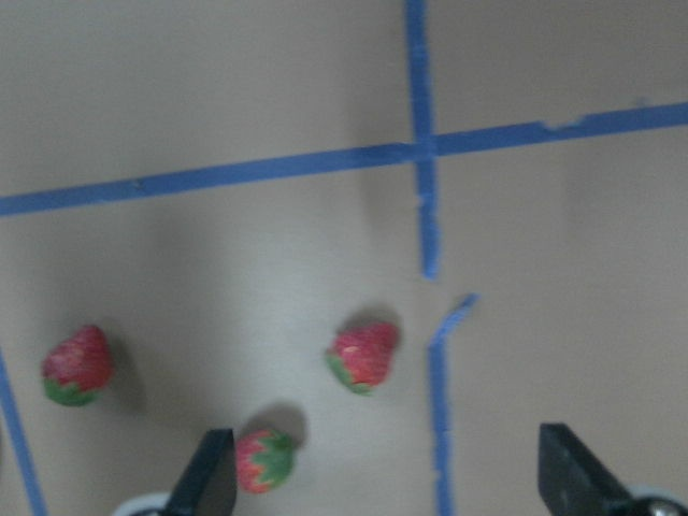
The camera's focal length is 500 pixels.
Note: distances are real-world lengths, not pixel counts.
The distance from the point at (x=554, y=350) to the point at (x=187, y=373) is 19.0 cm.
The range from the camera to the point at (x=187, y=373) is 26.7 cm.
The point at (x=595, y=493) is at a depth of 11.3 cm.
